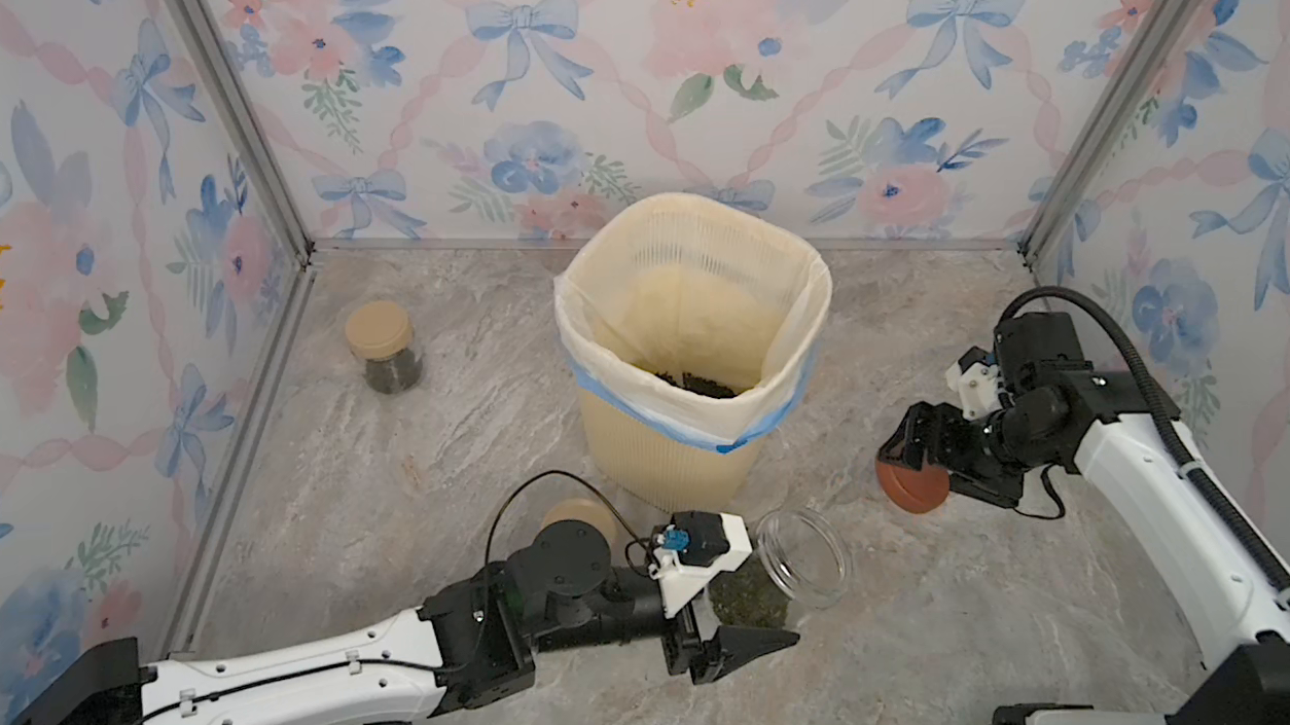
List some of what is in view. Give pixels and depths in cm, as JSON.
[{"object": "translucent bin liner blue band", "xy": [694, 329], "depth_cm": 99.7}]
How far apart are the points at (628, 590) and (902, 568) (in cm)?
45.7
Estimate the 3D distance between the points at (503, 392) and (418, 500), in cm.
18.5
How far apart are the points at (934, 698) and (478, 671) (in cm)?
53.6
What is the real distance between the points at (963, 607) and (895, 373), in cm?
32.7
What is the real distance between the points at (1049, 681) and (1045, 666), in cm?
1.4
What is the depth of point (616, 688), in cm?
82.2
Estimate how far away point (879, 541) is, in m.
0.927
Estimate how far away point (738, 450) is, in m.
0.736
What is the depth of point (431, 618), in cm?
55.3
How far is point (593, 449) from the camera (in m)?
0.983
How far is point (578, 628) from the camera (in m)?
0.552
